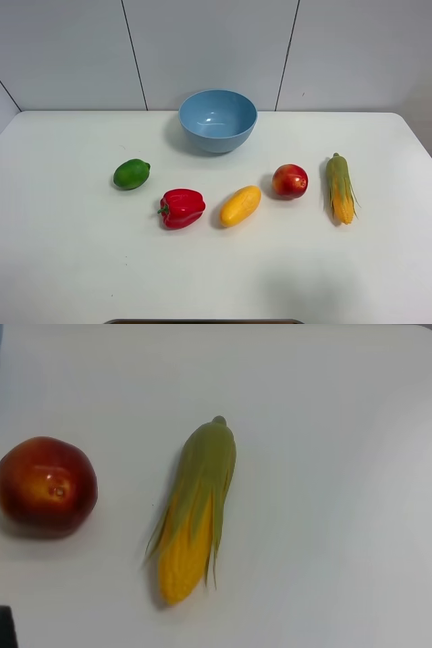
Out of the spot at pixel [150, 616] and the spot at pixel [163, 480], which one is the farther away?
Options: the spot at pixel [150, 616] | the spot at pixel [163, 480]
the spot at pixel [163, 480]
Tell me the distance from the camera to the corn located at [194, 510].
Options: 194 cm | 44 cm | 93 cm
44 cm
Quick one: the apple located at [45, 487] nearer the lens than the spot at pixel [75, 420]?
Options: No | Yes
Yes
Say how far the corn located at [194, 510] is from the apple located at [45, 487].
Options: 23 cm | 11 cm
11 cm
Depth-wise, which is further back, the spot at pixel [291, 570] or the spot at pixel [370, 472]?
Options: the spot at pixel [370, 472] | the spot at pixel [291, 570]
the spot at pixel [370, 472]
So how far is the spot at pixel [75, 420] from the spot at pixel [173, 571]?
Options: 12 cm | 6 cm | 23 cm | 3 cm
23 cm
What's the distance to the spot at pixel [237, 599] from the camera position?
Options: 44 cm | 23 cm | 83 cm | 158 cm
44 cm
